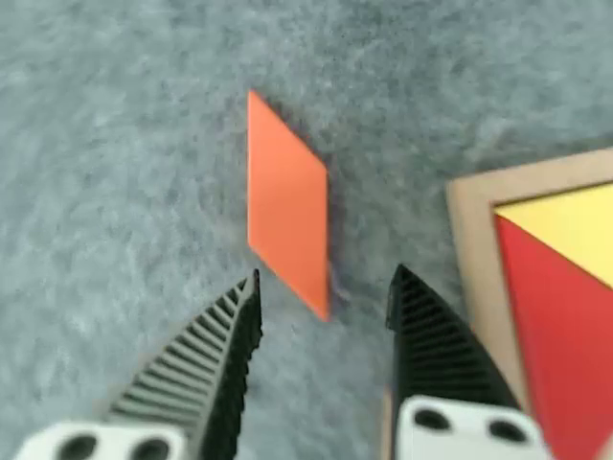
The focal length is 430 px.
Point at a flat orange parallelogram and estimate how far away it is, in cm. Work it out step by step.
Position in the image: (285, 202)
Edges: (246, 206), (328, 204)
Size in pixels = √((328 − 246)² + (206 − 204)²) = 82 px
Physical size ≈ 2.8 cm
Depth = focal length × physical size / size in pixels = 430 × 2.8 / 82 = 14.7 cm
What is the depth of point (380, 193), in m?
0.150
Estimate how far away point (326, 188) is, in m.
0.150
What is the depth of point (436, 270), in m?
0.152
